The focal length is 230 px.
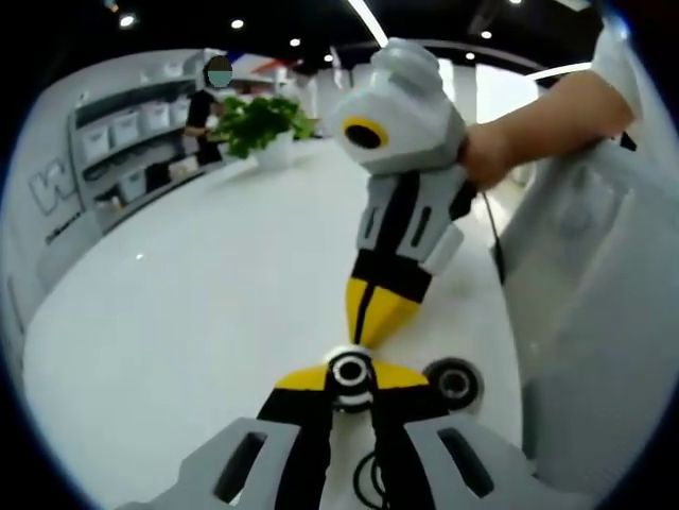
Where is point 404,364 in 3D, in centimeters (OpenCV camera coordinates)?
(4.0, 7.1, 14.0)

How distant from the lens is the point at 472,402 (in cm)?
9.3

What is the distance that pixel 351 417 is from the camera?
11.2 cm

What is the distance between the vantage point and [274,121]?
0.596 m

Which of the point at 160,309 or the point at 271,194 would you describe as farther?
the point at 271,194

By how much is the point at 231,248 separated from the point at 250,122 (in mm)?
531

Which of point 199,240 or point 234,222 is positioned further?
point 234,222

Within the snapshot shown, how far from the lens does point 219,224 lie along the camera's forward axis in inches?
14.42

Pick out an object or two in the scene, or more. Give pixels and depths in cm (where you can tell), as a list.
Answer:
- wheel (350, 370): 12.3 cm
- plant (256, 121): 58.0 cm
- rings (454, 400)
- bench (192, 320): 18.1 cm

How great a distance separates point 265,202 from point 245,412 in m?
0.402

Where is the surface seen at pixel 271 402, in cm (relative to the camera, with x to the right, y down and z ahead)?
(-2.8, 5.3, 6.9)

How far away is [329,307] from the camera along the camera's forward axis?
190 millimetres

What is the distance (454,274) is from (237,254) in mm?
264

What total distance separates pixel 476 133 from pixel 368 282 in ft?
0.486

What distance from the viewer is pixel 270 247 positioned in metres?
0.282

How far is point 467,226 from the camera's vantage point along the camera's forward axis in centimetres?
29.0

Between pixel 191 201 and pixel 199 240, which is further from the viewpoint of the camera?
pixel 191 201

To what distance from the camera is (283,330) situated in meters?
0.171
